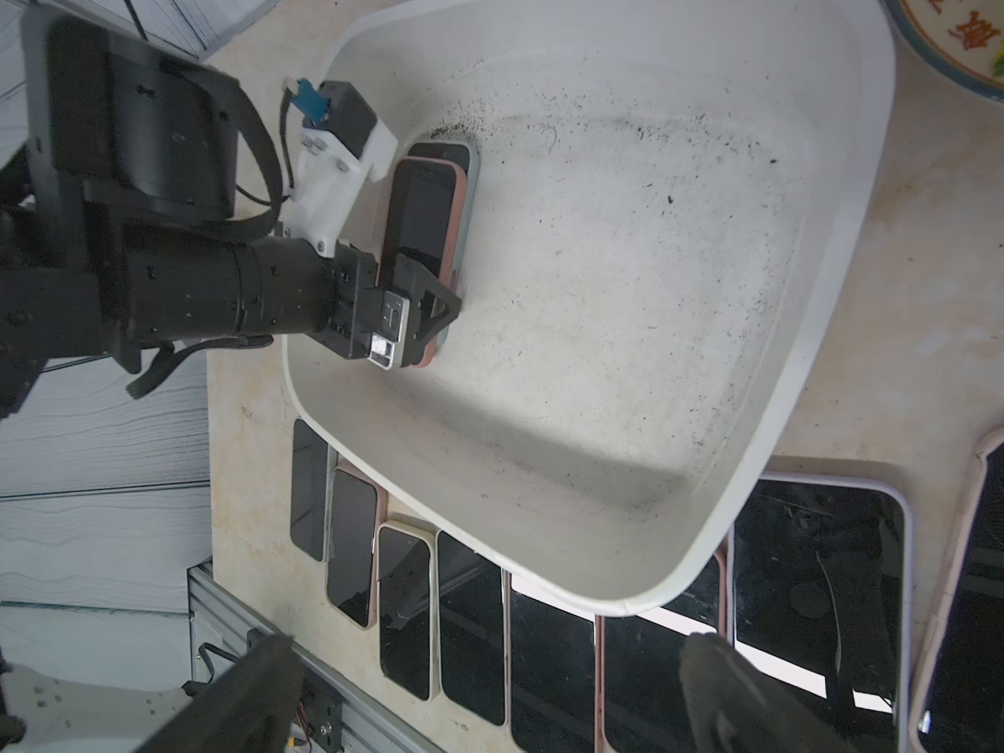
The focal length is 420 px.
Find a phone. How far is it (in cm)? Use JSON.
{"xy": [406, 544], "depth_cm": 40.6}
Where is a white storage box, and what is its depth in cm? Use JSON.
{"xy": [678, 129], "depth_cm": 24.4}
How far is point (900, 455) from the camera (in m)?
0.20
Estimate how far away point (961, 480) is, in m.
0.19
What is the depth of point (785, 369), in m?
0.17
